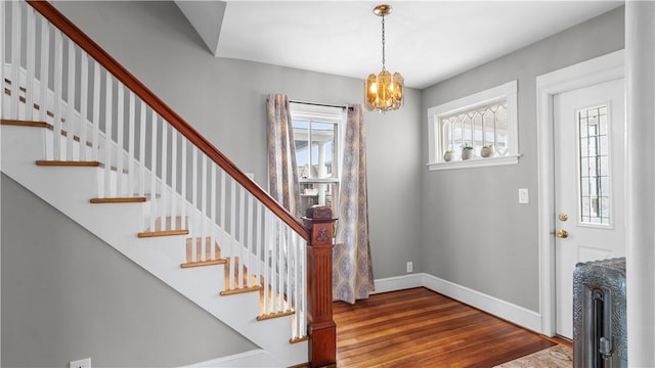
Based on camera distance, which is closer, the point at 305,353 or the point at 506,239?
the point at 305,353

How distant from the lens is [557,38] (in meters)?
2.82

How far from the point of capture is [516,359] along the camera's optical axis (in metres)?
2.50

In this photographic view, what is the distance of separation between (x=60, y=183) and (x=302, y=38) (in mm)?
2091

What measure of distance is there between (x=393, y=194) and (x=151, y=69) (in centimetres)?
293

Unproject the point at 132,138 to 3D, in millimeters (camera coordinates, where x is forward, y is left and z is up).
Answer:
(1897, 1108, 259)

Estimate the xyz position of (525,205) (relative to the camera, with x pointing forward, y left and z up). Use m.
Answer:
(3.08, -1.83, -0.20)

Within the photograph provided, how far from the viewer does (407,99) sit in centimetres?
430

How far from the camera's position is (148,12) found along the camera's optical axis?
3.01 m

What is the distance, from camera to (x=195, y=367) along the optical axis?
2.11 m

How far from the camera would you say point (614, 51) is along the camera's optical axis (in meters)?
2.44

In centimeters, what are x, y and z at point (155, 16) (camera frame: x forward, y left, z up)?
(303, 156, 152)

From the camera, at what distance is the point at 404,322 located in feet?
10.4

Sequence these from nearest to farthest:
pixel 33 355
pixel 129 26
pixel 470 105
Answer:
pixel 33 355 → pixel 129 26 → pixel 470 105

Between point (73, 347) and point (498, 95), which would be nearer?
point (73, 347)

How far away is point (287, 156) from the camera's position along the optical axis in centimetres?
343

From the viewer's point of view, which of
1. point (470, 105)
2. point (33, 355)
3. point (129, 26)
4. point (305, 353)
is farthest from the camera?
point (470, 105)

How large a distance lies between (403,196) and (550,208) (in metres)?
1.67

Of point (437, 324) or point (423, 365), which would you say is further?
point (437, 324)

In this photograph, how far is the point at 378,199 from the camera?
161 inches

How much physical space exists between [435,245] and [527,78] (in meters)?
2.11

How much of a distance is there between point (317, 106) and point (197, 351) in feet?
8.69

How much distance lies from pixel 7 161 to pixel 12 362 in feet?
3.50
